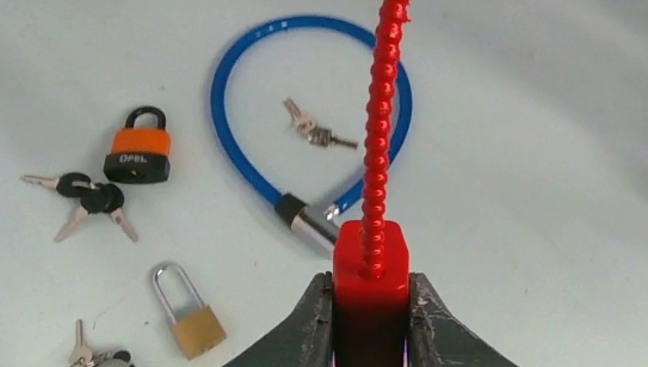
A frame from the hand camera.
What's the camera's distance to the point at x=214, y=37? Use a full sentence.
The range from the camera to the point at x=214, y=37 is 514 mm.

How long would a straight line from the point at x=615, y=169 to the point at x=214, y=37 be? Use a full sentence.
Measured in 3D, the distance from the point at x=615, y=169 to the point at x=214, y=37 is 396 mm.

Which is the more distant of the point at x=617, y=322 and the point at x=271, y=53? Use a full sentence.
In this photo, of the point at x=617, y=322 and the point at x=271, y=53, the more distant one is the point at x=271, y=53.

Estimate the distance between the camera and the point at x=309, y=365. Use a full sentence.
The camera sees the point at x=309, y=365 at a depth of 82 mm.

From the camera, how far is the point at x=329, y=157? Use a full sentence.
Judging by eye, the point at x=329, y=157 is 448 mm from the camera.

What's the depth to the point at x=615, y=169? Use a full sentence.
The point at x=615, y=169 lies at roughly 446 mm from the camera.

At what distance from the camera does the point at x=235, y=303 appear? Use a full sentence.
The point at x=235, y=303 is at a depth of 383 mm.

